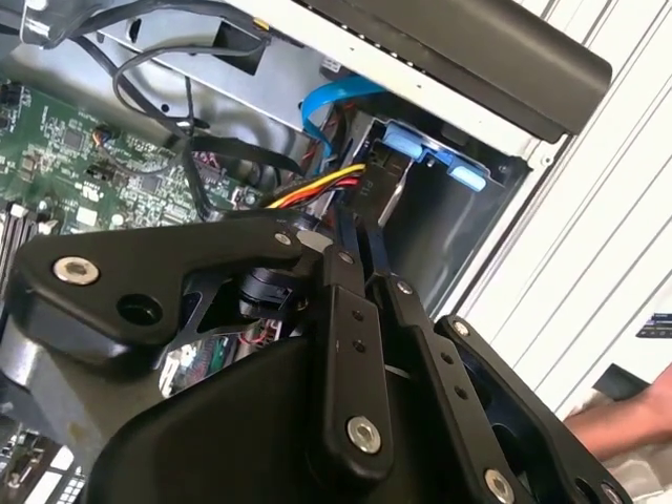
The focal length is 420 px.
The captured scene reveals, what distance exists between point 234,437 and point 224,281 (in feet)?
0.163

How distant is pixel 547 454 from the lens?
3.32 inches

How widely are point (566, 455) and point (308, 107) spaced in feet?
0.491

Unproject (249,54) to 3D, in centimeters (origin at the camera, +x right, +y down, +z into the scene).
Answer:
(-4.2, -9.7, 20.6)

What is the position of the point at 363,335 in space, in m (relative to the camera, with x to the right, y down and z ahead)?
(0.006, 0.018, 0.089)

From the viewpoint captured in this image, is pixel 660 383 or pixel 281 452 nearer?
pixel 281 452

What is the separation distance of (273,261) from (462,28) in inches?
4.37

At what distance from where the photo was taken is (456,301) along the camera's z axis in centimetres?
19.5

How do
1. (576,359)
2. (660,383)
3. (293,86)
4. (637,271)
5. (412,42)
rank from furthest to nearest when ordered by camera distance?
(660,383), (576,359), (637,271), (293,86), (412,42)

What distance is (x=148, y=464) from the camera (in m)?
0.054

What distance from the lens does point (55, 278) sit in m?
0.066

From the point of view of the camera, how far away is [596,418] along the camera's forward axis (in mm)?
612

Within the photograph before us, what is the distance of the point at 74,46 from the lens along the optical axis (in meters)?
0.286

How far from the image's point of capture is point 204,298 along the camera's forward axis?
94 mm

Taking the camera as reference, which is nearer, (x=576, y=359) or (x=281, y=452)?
(x=281, y=452)

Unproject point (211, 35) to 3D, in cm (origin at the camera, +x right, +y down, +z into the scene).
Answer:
(-6.2, -10.8, 20.7)

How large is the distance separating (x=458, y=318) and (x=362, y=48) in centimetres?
10.0

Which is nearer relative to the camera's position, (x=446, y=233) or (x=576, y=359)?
(x=446, y=233)

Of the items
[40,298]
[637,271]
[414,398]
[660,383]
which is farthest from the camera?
[660,383]

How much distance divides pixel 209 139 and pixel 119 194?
0.279 feet

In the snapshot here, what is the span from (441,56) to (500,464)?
0.135m

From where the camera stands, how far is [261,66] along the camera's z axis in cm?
21.4

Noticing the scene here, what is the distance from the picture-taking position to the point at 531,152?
166 millimetres
